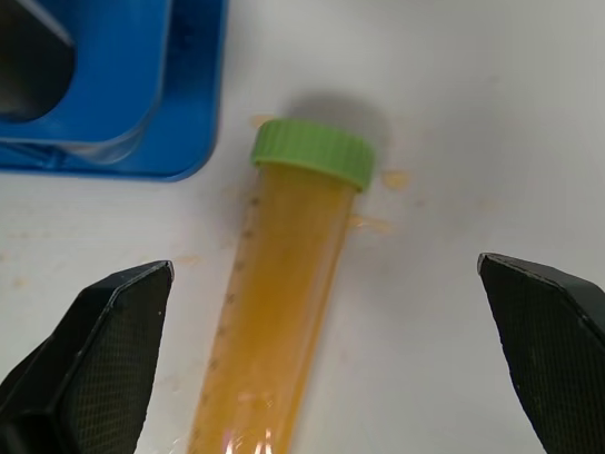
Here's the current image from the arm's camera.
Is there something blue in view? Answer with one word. Yes
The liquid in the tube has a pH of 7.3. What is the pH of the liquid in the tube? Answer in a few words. pH 7.3
Say the depth of the yellow-filled test tube @ (269, 321). No need to be exact. Write numbers in words. thirteen centimetres
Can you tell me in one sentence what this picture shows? A clear tube of yellow-orange liquid with a green cap lies on a pale, spotted surface near a blue object, with two dark gripper fingers at the sides.
depth from camera for the green screw cap @ (313, 154)
No need to be exact. Write numbers in words. twelve centimetres
